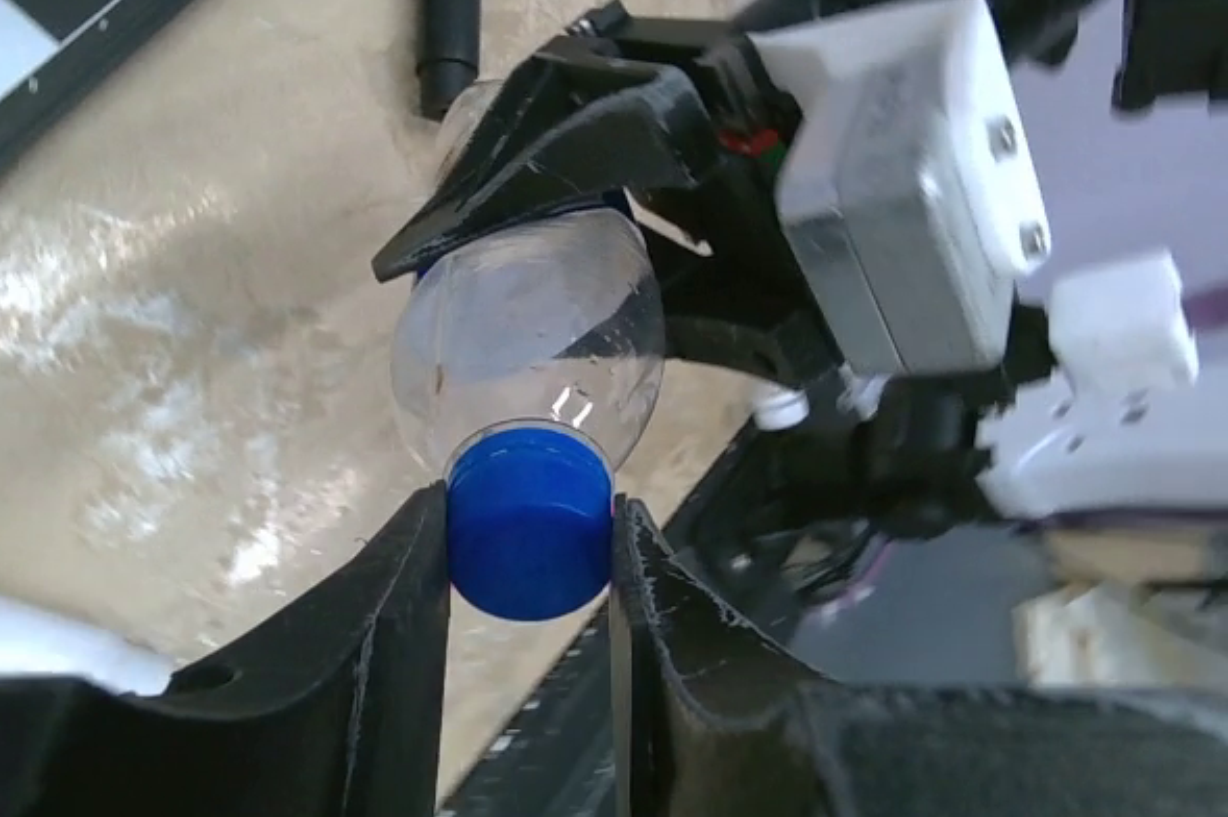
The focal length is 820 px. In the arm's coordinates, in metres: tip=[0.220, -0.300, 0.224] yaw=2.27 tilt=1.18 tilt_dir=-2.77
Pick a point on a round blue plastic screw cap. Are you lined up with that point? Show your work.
Round blue plastic screw cap: pixel (530, 488)
Where the gripper would land, going straight down: (204, 531)
Error right in the picture ≈ -0.009 m, ignoring height (the point only appears right of the landing spot because of the viewpoint)
Error up in the picture ≈ 0.002 m
Picture right, in the arm's axes = (cos(yaw), sin(yaw)) = (cos(2.27), sin(2.27)) = (-0.644, 0.765)
Picture up, in the arm's axes = (-sin(yaw), cos(yaw)) = (-0.765, -0.644)
Move = error right * picture right + error up * picture up = -0.009 * (-0.644, 0.765) + 0.002 * (-0.765, -0.644) = (0.004, -0.008) m
Goal = tip + move = (0.220, -0.300) + (0.004, -0.008) = (0.224, -0.308) m
Length of the move = sqrt(0.004^2 + (-0.008)^2) = 0.009 m
Lined up (within 0.02 m)? 0.009 < 0.02, so yes
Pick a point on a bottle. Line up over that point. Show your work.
Bottle: pixel (526, 361)
Where the gripper would land, going straight down: (204, 531)
Error right in the picture ≈ 0.007 m
Error up in the picture ≈ 0.030 m
Picture right, in the arm's axes = (cos(yaw), sin(yaw)) = (cos(2.27), sin(2.27)) = (-0.644, 0.765)
Picture up, in the arm's axes = (-sin(yaw), cos(yaw)) = (-0.765, -0.644)
Move = error right * picture right + error up * picture up = 0.007 * (-0.644, 0.765) + 0.030 * (-0.765, -0.644) = (-0.027, -0.014) m
Goal = tip + move = (0.220, -0.300) + (-0.027, -0.014) = (0.193, -0.314) m
Length of the move = sqrt((-0.027)^2 + (-0.014)^2) = 0.030 m
Already lined up (within 0.02 m)? 0.030 >= 0.02, so no
